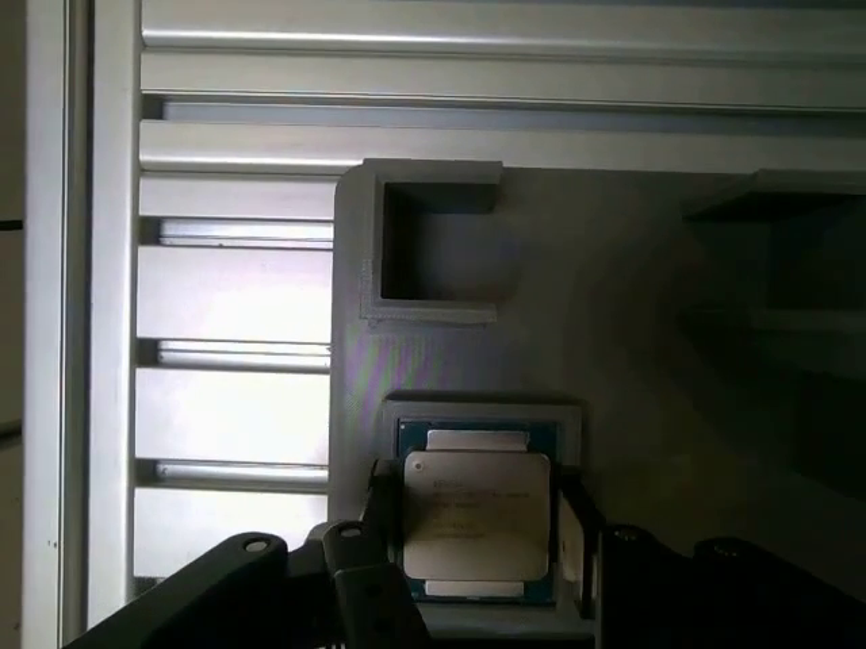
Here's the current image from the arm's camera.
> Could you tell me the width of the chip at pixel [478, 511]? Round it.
4 centimetres
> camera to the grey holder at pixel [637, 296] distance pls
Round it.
16 centimetres
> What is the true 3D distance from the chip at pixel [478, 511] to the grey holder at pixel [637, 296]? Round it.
8 centimetres
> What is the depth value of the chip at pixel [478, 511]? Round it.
15 centimetres
